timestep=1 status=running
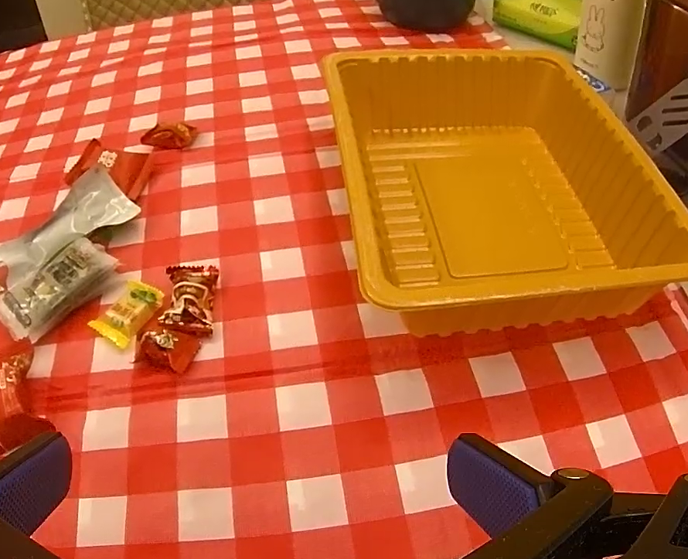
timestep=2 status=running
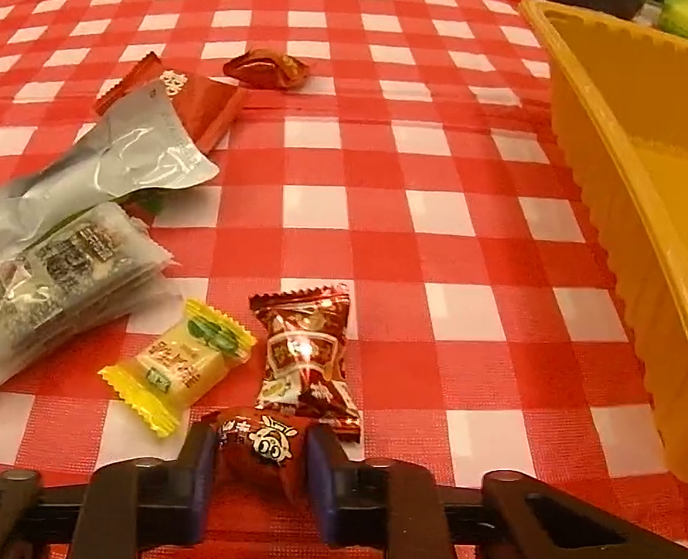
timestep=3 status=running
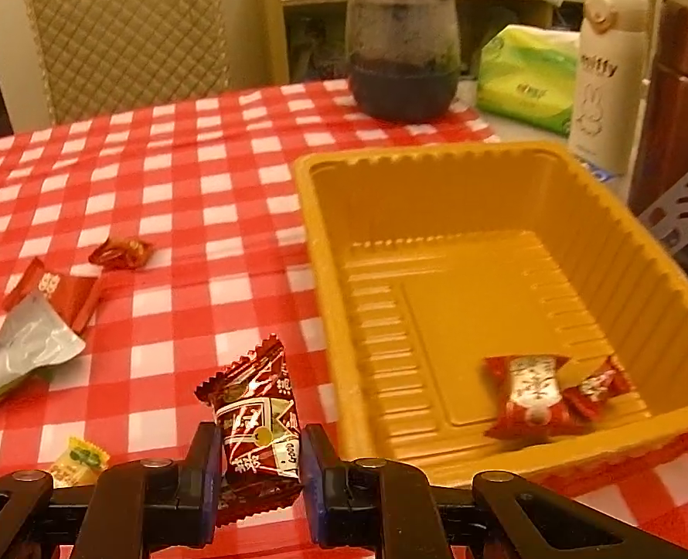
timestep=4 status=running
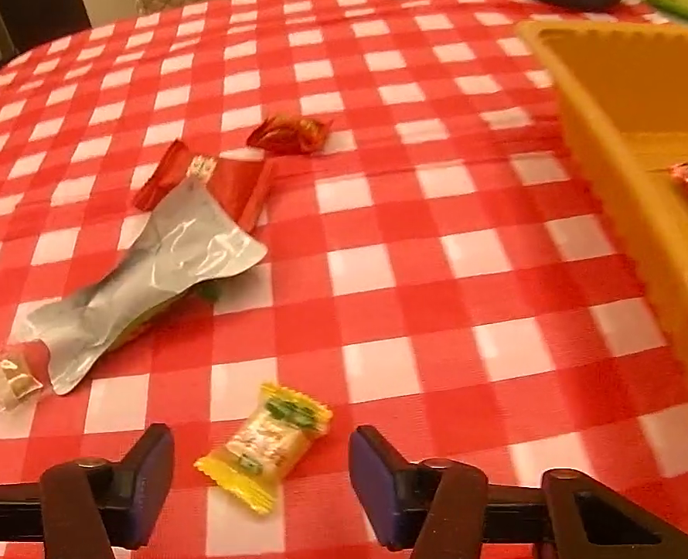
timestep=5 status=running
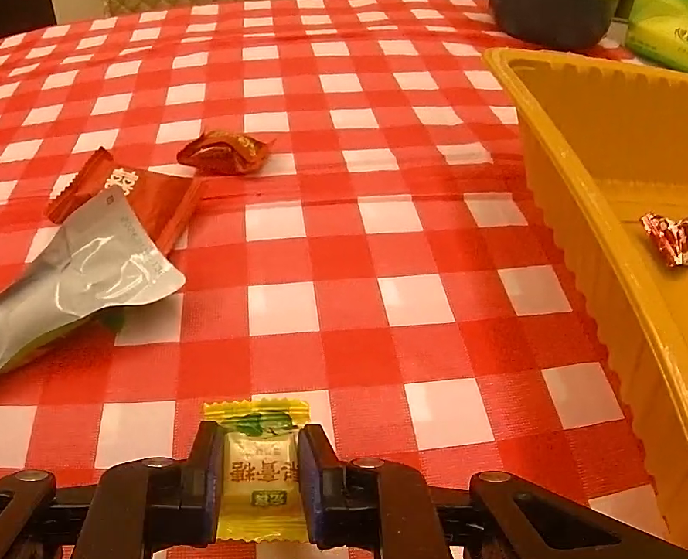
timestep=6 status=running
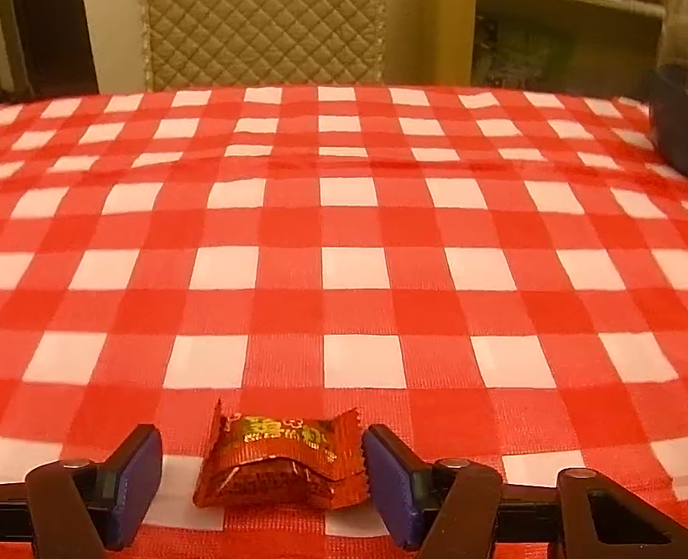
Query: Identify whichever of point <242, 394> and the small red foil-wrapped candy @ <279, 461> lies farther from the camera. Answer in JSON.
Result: {"estimate": "point <242, 394>"}
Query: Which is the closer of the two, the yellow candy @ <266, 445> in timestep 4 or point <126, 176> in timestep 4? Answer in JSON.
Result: {"estimate": "yellow candy @ <266, 445> in timestep 4"}
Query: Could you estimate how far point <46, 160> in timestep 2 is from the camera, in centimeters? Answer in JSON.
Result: {"estimate_cm": 26.0}
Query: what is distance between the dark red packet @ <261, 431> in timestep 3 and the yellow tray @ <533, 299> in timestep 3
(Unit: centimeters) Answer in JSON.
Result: {"estimate_cm": 29.0}
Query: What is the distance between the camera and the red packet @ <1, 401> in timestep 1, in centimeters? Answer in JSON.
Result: {"estimate_cm": 27.4}
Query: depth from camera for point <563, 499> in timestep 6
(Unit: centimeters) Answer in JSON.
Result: {"estimate_cm": 8.3}
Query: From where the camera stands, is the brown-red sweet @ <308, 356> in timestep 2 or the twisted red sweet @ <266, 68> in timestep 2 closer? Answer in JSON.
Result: {"estimate": "brown-red sweet"}
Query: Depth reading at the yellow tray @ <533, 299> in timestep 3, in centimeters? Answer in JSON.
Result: {"estimate_cm": 38.3}
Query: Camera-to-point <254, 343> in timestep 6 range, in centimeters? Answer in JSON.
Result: {"estimate_cm": 20.5}
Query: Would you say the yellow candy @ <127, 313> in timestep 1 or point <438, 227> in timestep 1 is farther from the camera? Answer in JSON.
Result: {"estimate": "point <438, 227> in timestep 1"}
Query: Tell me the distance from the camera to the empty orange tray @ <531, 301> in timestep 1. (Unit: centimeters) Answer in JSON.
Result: {"estimate_cm": 30.1}
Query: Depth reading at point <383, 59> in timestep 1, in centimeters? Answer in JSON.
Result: {"estimate_cm": 45.2}
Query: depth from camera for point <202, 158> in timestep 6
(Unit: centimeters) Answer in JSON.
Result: {"estimate_cm": 32.5}
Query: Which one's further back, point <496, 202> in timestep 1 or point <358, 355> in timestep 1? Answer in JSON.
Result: {"estimate": "point <496, 202> in timestep 1"}
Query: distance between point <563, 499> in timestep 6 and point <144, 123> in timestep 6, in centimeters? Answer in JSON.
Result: {"estimate_cm": 37.0}
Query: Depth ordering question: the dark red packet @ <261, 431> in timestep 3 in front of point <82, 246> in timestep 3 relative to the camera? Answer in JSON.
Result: {"estimate": true}
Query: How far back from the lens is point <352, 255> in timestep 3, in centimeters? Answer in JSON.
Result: {"estimate_cm": 41.9}
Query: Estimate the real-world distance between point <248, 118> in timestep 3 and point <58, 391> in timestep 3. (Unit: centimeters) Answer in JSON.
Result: {"estimate_cm": 41.2}
